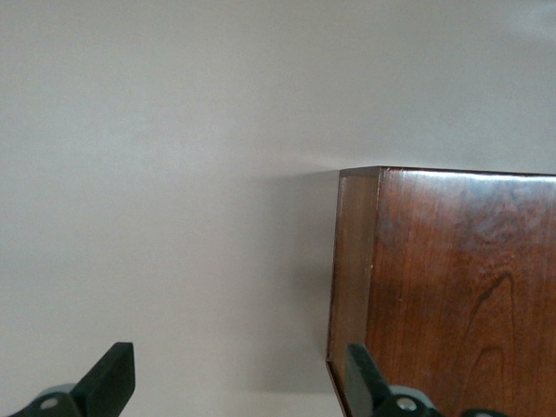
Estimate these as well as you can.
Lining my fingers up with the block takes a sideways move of twenty-two centimetres to the right.
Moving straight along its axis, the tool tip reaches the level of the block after twenty-five centimetres.
